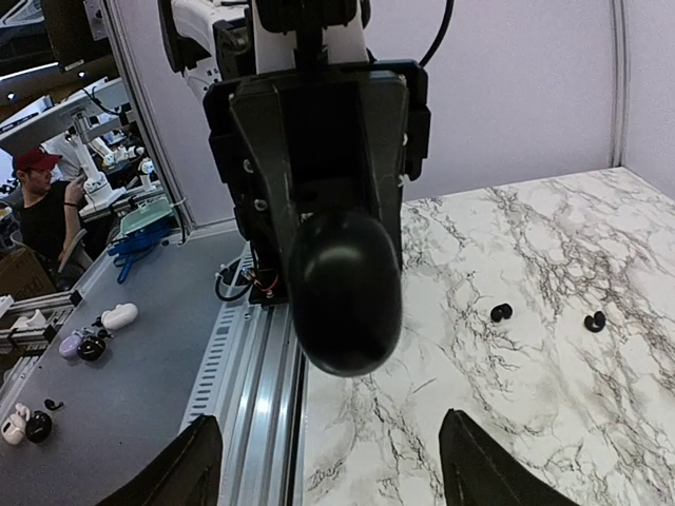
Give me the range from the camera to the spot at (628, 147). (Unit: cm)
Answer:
It's roughly 61.7 centimeters from the lens.
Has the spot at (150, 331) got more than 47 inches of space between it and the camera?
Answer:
no
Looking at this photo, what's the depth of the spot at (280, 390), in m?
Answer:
Estimated at 0.375 meters.
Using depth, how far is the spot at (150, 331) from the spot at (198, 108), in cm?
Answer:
About 43.3 centimeters apart.
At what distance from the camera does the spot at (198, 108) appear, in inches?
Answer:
25.7 inches.
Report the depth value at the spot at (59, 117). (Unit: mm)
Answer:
The depth is 676 millimeters.
